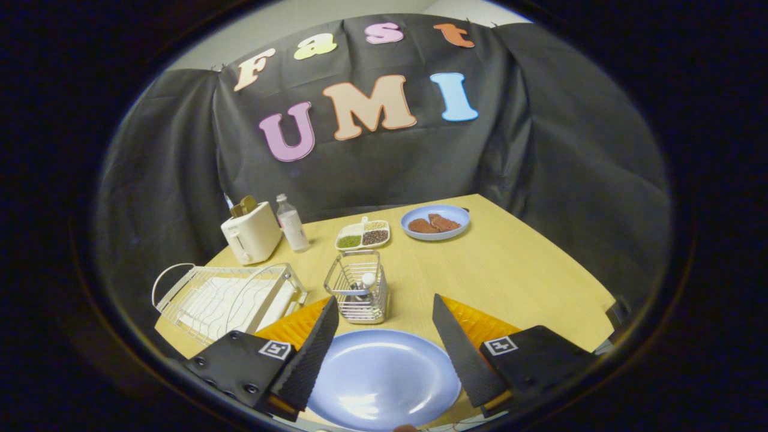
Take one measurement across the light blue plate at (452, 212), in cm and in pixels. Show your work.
True size ≈ 19.8 cm
Edge pixels: (401, 222), (469, 222)
Size in pixels = 469 - 401 = 68 px
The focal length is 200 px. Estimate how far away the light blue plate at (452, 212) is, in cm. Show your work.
Depth = focal length × true size / size in pixels = 200 × 19.8 / 68 = 58.2 cm
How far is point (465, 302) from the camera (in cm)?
28.6
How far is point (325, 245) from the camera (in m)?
0.565
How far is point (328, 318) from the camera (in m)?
0.114
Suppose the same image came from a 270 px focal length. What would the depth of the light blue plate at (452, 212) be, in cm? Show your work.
Depth = focal length × true size / size in pixels = 270 × 19.8 / 68 = 78.6 cm
